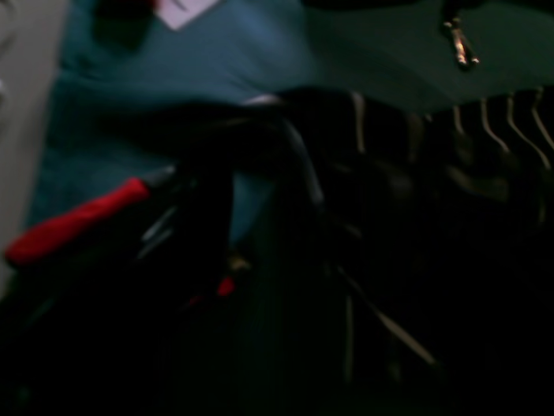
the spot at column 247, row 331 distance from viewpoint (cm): 19.9
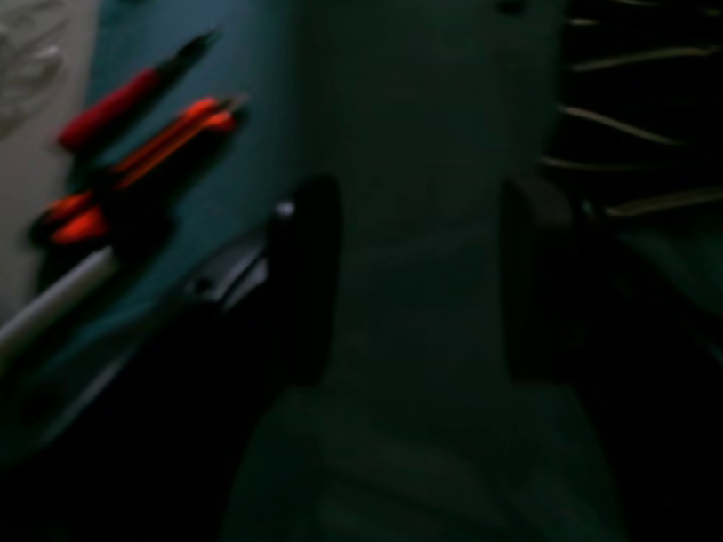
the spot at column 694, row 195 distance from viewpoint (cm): 22.5
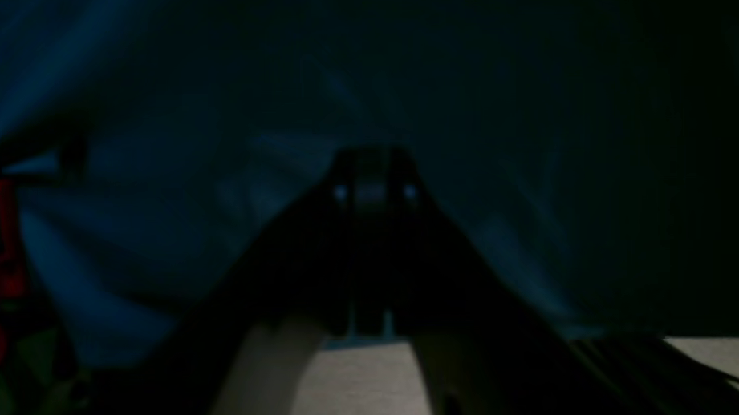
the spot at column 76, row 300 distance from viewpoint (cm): 19.9
